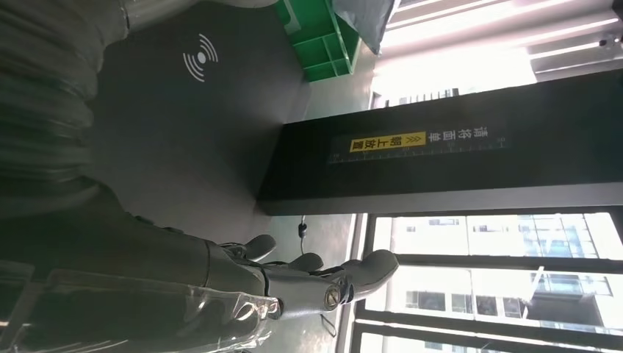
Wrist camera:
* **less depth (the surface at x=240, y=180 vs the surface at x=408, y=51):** The surface at x=240, y=180
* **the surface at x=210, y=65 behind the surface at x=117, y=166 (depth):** 88 mm
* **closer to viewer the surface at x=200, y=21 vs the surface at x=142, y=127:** The surface at x=142, y=127
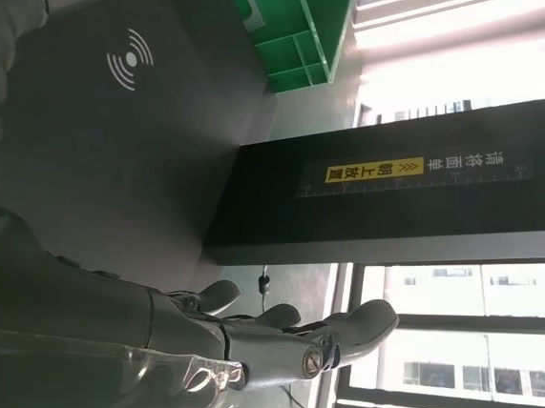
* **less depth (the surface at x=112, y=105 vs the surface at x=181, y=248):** The surface at x=112, y=105
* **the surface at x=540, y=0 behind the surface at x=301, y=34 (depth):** 1824 mm
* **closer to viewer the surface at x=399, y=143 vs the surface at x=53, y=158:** The surface at x=53, y=158
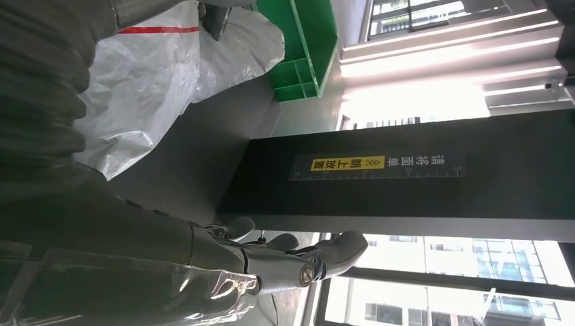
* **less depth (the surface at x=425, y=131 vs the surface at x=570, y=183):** The surface at x=570, y=183
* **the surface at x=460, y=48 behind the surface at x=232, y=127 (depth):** 1973 mm
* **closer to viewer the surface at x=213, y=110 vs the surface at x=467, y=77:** The surface at x=213, y=110
